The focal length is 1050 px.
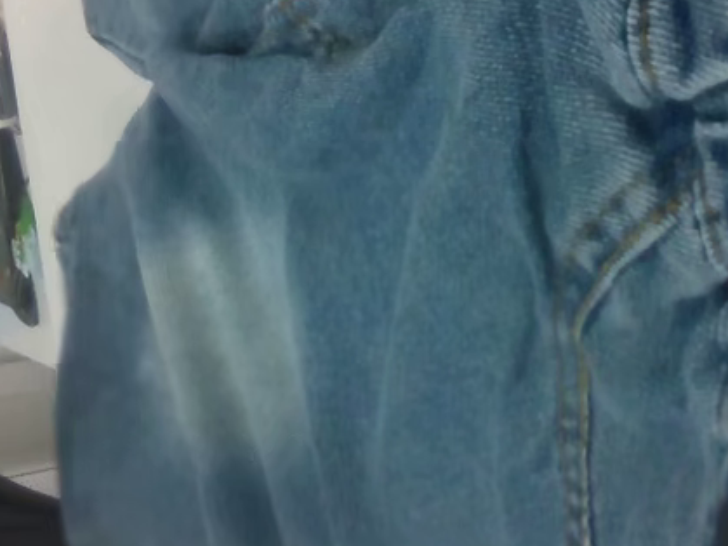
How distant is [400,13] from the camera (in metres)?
0.225

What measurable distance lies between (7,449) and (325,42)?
12.074 ft

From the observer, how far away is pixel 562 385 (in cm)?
20.8

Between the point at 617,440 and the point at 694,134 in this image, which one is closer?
the point at 694,134

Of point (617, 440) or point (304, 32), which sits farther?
point (304, 32)

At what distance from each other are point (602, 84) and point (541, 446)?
0.283ft

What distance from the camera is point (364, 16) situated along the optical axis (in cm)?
25.6

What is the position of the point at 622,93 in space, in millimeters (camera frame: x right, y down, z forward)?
(40, -27, 161)

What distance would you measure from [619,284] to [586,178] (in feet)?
0.061

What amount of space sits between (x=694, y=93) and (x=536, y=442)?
0.316ft

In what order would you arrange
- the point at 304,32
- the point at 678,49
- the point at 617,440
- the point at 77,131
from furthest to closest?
the point at 77,131 → the point at 304,32 → the point at 617,440 → the point at 678,49

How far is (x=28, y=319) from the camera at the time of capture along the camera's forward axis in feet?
7.268

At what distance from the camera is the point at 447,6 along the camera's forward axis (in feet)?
0.670

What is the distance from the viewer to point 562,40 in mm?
171

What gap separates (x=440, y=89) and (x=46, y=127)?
69.1 centimetres

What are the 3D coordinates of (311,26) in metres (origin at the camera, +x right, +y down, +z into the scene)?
(-0.014, -0.064, 0.278)

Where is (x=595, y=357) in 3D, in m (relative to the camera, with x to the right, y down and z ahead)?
(0.041, 0.015, 0.188)

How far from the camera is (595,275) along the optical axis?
0.183 m

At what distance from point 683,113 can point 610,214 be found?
0.024 meters

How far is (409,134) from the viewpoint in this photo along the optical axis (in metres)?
0.243

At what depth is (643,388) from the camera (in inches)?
6.99

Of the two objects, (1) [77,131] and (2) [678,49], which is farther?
(1) [77,131]

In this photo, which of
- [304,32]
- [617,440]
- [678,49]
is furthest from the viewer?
[304,32]
